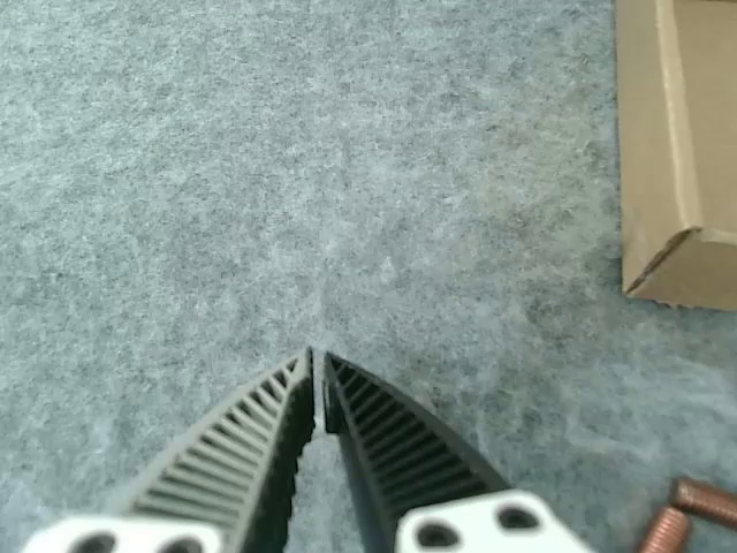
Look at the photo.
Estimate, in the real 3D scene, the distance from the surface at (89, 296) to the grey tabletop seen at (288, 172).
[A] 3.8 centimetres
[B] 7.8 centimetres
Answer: B
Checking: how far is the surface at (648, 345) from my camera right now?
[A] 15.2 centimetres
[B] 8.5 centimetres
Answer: A
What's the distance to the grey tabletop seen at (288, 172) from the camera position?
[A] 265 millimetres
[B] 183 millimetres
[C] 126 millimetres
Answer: B
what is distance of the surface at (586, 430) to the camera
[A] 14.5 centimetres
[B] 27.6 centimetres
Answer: A
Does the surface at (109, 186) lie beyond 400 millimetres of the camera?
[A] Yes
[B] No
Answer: B
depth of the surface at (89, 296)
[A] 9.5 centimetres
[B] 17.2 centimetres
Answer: B
